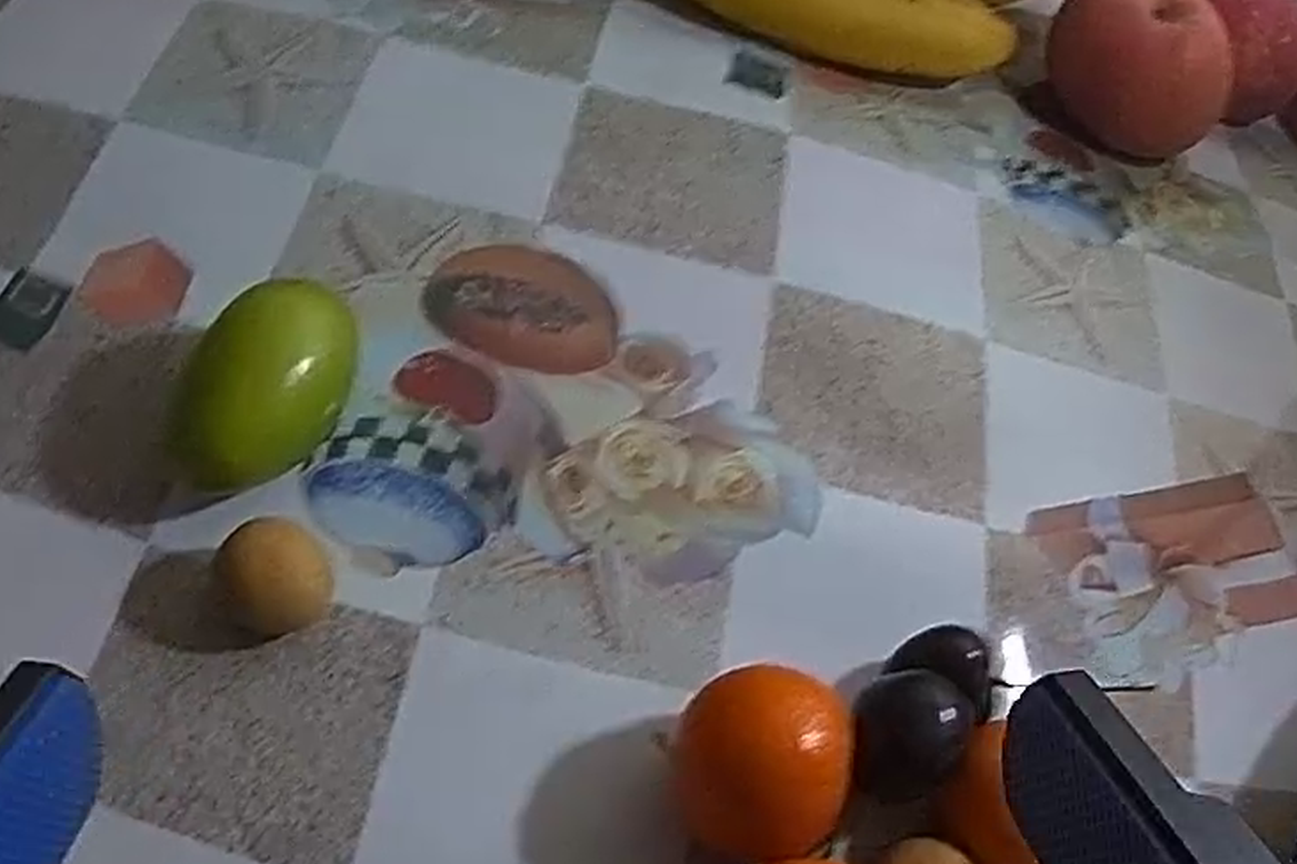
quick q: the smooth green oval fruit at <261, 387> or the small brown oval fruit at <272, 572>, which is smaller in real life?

the small brown oval fruit

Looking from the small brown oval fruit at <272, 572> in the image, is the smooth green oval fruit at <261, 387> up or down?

up

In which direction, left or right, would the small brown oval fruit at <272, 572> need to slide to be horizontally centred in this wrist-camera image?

right

